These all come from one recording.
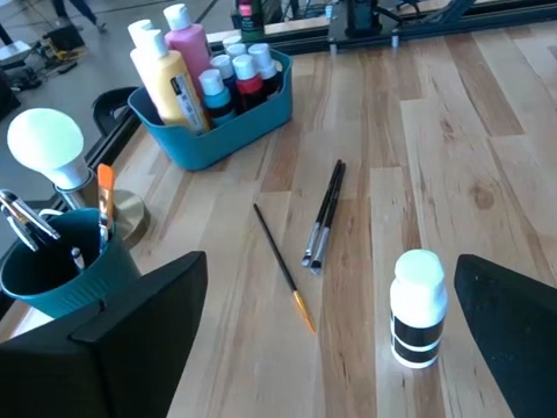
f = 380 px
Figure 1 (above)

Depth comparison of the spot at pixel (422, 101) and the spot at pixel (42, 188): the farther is the spot at pixel (42, 188).
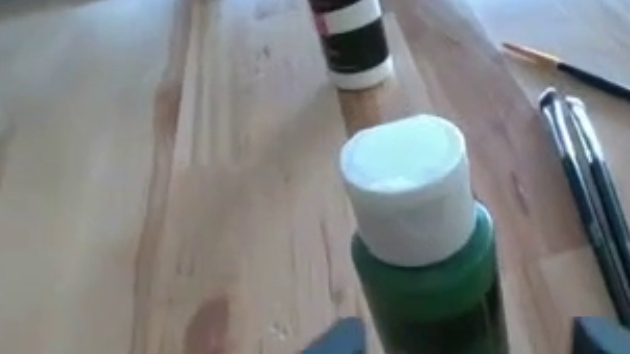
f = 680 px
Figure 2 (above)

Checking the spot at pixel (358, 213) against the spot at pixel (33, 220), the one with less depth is the spot at pixel (358, 213).
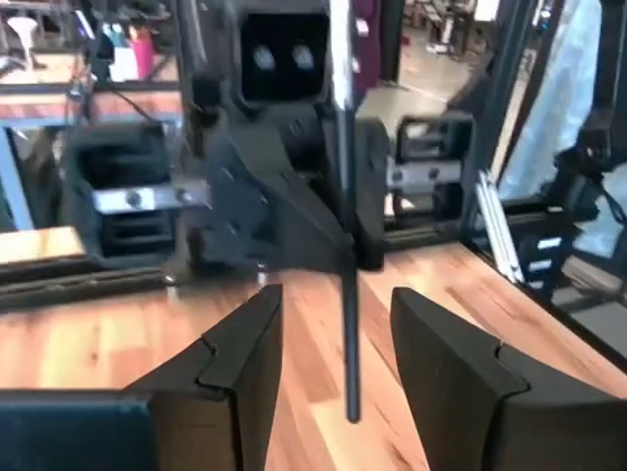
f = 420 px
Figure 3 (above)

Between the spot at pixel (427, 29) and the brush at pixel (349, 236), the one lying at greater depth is the spot at pixel (427, 29).
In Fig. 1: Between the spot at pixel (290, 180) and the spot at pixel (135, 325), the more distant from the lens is the spot at pixel (290, 180).
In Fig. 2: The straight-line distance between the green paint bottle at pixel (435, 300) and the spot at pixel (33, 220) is 25.4 centimeters.
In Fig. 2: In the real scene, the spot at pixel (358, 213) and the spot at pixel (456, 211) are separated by 2.1 centimeters, point to point.
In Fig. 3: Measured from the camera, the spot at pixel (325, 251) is 13.2 centimeters away.
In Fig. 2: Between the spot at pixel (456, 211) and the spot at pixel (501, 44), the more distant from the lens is the spot at pixel (501, 44).
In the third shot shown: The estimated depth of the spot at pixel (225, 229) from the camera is 17.8 centimeters.
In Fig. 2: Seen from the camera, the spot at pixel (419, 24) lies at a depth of 40.2 centimeters.
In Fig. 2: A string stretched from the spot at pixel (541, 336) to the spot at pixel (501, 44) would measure 19.5 centimeters.
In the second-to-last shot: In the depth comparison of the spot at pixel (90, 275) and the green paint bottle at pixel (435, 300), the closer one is the green paint bottle at pixel (435, 300).
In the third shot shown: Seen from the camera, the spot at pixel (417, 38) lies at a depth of 563.9 centimeters.
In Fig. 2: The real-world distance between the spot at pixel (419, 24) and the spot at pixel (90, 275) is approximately 22.9 centimeters.
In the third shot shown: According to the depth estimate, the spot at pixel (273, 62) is 19.0 centimeters from the camera.
